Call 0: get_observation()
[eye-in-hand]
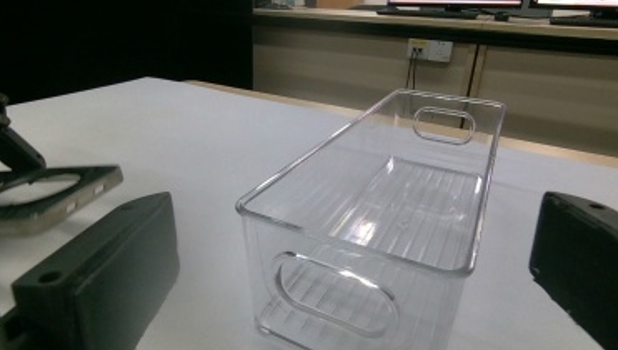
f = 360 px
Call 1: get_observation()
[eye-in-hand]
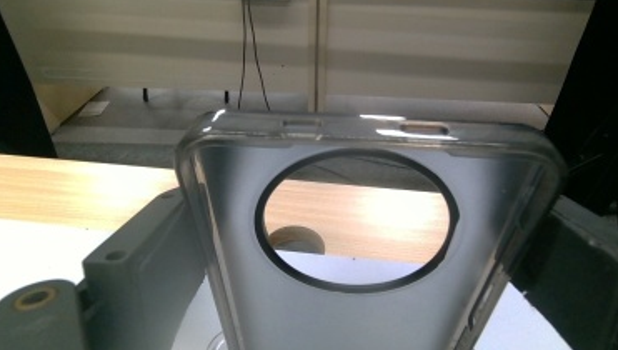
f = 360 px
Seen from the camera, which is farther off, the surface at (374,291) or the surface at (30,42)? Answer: Between the surface at (30,42) and the surface at (374,291), the one that lies farther from the camera is the surface at (30,42).
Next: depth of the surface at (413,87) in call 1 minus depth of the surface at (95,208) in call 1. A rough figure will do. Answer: The extra depth of the surface at (413,87) in call 1 over the surface at (95,208) in call 1 is 103cm.
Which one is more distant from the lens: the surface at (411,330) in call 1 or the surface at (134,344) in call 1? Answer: Comparing the surface at (411,330) in call 1 with the surface at (134,344) in call 1, the object at greater depth is the surface at (411,330) in call 1.
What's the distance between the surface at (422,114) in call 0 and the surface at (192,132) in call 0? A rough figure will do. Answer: The 3D distance between the surface at (422,114) in call 0 and the surface at (192,132) in call 0 comes to 27cm.
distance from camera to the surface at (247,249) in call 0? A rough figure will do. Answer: Seen from the camera, the surface at (247,249) in call 0 lies at a depth of 17cm.
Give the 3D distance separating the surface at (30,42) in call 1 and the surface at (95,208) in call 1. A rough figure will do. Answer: The segment joining the surface at (30,42) in call 1 and the surface at (95,208) in call 1 has a length of 140cm.
